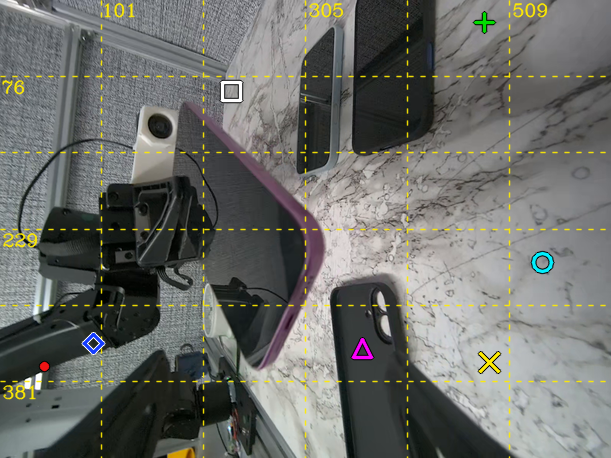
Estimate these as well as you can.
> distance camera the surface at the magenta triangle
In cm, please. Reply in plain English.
Its depth is about 23.5cm.
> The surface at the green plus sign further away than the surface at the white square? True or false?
False
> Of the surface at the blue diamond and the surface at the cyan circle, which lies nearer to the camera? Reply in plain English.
The closer one is the surface at the cyan circle.
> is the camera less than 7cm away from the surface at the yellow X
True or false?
False
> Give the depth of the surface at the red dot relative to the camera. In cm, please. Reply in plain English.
That's 26.7cm.
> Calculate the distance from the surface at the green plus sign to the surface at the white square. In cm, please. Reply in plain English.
Roughly 63.6cm in a straight line.
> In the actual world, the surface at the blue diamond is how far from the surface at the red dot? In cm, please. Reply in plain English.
Just about 5.4cm.
